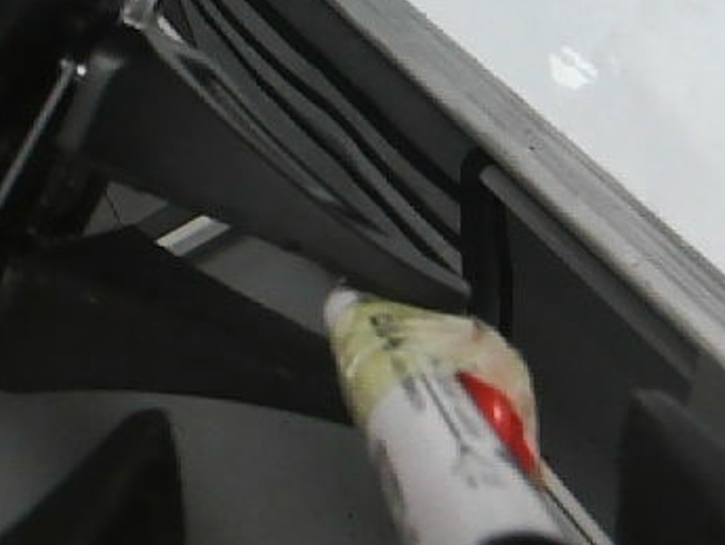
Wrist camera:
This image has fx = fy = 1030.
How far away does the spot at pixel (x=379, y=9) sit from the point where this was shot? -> ~375 millimetres
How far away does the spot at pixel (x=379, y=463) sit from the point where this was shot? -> ~132 millimetres
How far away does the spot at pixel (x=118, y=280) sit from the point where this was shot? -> ~166 millimetres
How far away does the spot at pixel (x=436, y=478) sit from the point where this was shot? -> ~117 millimetres
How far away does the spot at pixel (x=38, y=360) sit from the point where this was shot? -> ~168 millimetres
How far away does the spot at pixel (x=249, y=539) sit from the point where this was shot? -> ~1230 millimetres
